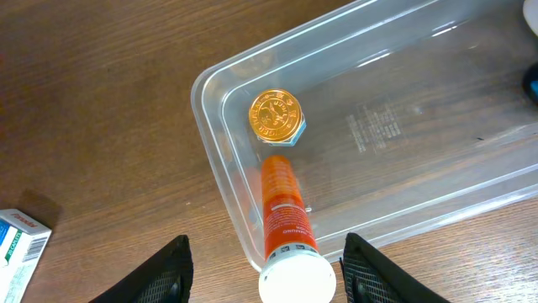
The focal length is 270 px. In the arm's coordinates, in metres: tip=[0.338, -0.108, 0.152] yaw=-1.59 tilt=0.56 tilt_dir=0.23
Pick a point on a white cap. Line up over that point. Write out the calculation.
White cap: at (298, 277)
Spot straight below the gripper: (281, 225)
Error right in the image: about 0.009 m
Error up in the image: about -0.018 m
Image right, in the arm's axes = (cos(yaw), sin(yaw)) = (cos(-1.59), sin(-1.59)) = (-0.019, -1.000)
Image up, in the arm's axes = (-sin(yaw), cos(yaw)) = (1.000, -0.019)
Move = error right * image right + error up * image up = 0.009 * (-0.019, -1.000) + (-0.018) * (1.000, -0.019) = (-0.018, -0.009) m
Target = tip + move = (0.338, -0.108) + (-0.018, -0.009) = (0.320, -0.117) m
Length of the move = sqrt((-0.018)^2 + (-0.009)^2) = 0.02012 m
Lined up before moving (within 0.02 m)? 0.02012 >= 0.02, so no
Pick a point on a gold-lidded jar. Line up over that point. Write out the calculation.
Gold-lidded jar: at (275, 113)
Spot straight below the gripper: (281, 225)
Error right in the image: about -0.010 m
Error up in the image: about 0.072 m
Image right, in the arm's axes = (cos(yaw), sin(yaw)) = (cos(-1.59), sin(-1.59)) = (-0.019, -1.000)
Image up, in the arm's axes = (-sin(yaw), cos(yaw)) = (1.000, -0.019)
Move = error right * image right + error up * image up = -0.010 * (-0.019, -1.000) + 0.072 * (1.000, -0.019) = (0.072, 0.009) m
Target = tip + move = (0.338, -0.108) + (0.072, 0.009) = (0.410, -0.099) m
Length of the move = sqrt(0.072^2 + 0.009^2) = 0.073 m
Lined up before moving (within 0.02 m)? 0.073 >= 0.02, so no
